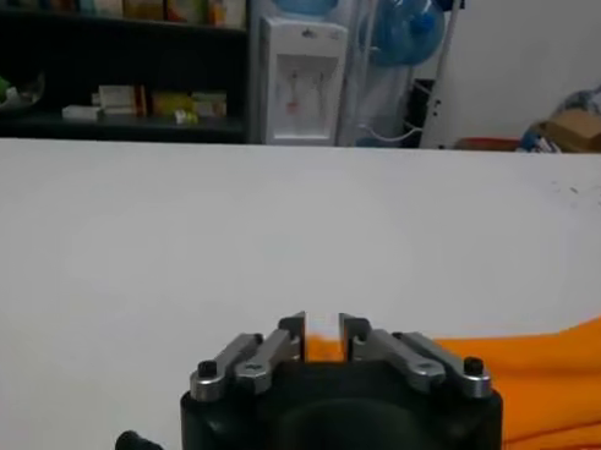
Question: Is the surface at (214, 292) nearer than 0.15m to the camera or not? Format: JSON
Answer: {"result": false}

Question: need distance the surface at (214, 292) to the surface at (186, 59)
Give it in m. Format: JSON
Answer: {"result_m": 1.68}

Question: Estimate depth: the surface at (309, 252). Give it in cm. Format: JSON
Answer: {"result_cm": 41}

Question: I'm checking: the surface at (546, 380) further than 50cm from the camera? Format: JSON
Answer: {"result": false}

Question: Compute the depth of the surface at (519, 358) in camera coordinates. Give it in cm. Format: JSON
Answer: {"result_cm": 29}

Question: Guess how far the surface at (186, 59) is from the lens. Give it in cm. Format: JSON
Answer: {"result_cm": 177}

